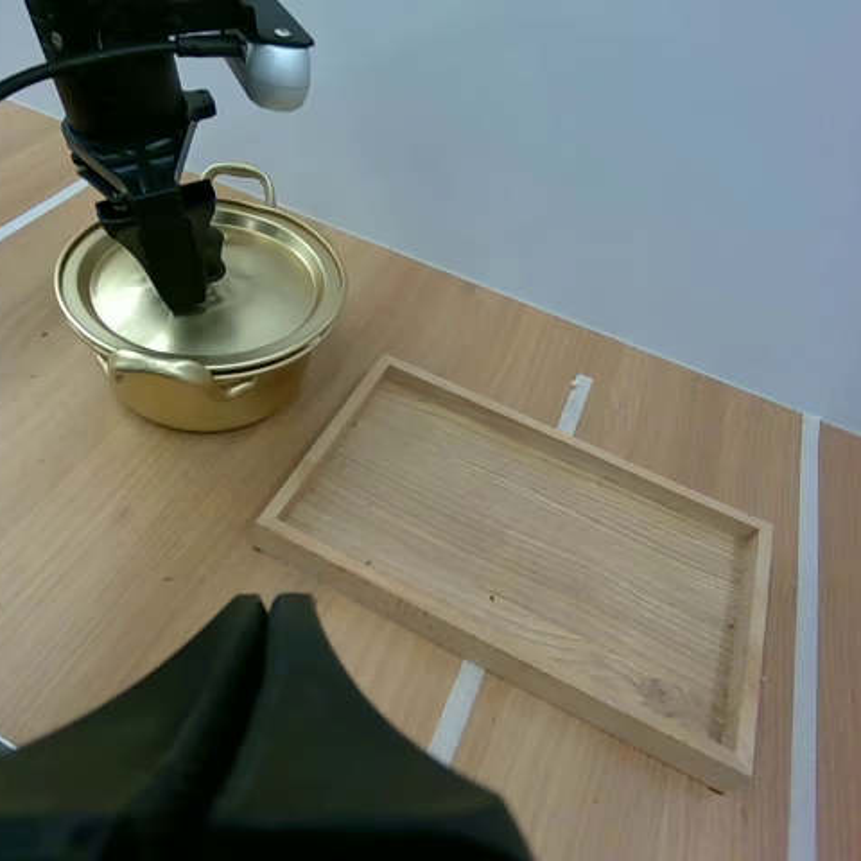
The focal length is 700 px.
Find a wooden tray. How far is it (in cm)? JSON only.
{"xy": [526, 521], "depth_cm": 40.7}
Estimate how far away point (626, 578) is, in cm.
39.0
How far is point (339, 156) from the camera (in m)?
0.55
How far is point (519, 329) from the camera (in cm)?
53.8
